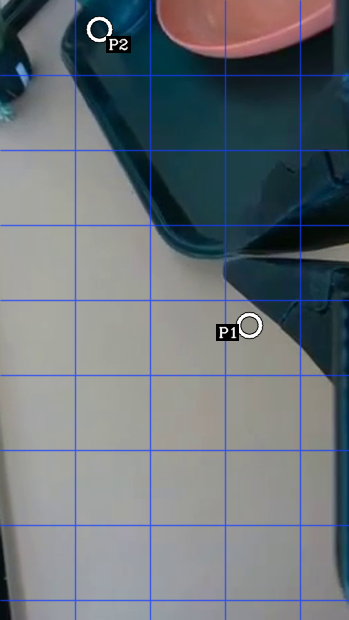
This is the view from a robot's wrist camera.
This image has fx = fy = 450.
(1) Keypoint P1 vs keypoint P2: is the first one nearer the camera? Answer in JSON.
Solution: {"result": true}
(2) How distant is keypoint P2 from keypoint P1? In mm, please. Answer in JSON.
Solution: {"result_mm": 472}
